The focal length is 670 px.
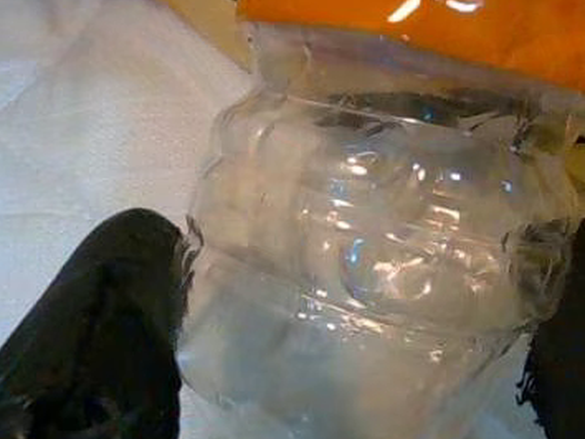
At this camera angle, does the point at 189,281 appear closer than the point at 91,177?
Yes

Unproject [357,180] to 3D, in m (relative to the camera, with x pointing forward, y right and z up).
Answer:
(0.074, 0.007, 0.004)

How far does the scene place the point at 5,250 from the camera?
0.473 feet

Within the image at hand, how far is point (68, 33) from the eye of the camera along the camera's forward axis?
0.541 feet

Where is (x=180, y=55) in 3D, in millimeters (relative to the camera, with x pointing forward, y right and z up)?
(154, -26, 38)

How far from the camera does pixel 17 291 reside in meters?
0.14

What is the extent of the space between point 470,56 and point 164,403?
52 millimetres

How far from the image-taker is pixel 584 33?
6.8 cm

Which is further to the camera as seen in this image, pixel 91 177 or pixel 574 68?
pixel 91 177

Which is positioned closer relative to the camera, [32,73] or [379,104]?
[379,104]

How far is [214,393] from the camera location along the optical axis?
85mm

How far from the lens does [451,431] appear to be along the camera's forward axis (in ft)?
0.27

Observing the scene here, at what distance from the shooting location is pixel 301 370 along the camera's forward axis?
0.08m

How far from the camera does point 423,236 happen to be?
2.89 inches

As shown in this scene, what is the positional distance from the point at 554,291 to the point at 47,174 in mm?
112

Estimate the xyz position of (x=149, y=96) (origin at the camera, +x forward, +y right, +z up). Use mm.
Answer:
(151, -32, 28)

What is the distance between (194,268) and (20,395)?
1.06 inches

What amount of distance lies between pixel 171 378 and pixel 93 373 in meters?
0.02

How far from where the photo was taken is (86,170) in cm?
14.8

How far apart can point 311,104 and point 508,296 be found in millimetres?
31

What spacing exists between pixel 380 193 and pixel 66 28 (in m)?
0.12
